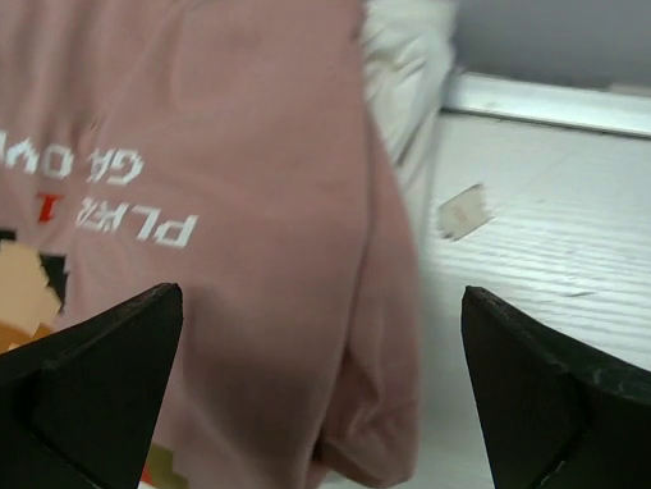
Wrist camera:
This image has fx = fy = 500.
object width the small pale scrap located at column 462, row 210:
2.9 cm
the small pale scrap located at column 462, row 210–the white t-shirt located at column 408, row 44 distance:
9.5 cm
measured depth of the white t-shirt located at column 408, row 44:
21.0 cm
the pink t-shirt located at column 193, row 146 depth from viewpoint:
18.8 cm
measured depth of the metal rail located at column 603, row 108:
26.4 cm
